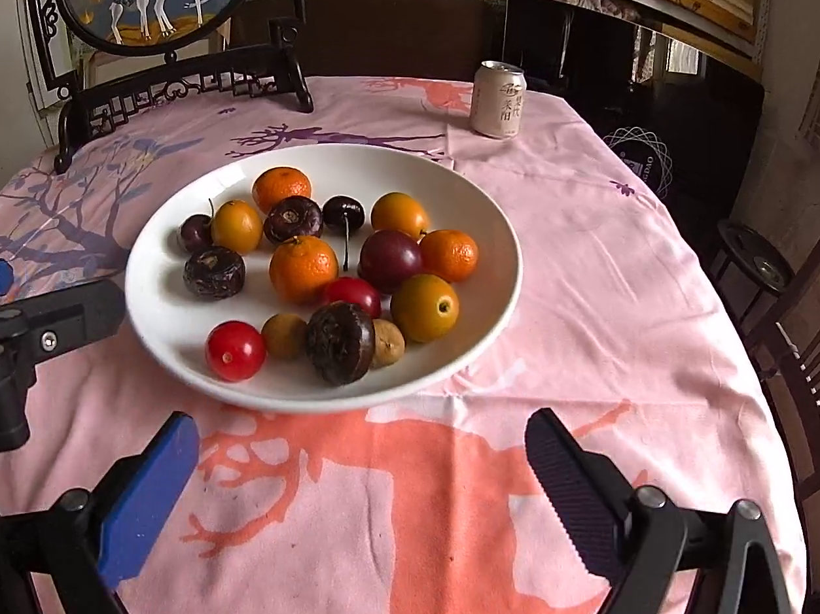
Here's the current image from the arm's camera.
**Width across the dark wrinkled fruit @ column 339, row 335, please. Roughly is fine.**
3 centimeters

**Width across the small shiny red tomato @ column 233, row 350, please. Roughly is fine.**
3 centimeters

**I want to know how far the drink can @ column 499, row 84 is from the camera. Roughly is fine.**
40 centimeters

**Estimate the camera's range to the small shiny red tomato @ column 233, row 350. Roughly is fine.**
19 centimeters

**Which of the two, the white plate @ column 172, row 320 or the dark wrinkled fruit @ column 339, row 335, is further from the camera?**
The white plate

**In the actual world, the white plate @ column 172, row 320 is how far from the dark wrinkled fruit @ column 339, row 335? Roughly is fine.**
11 centimeters

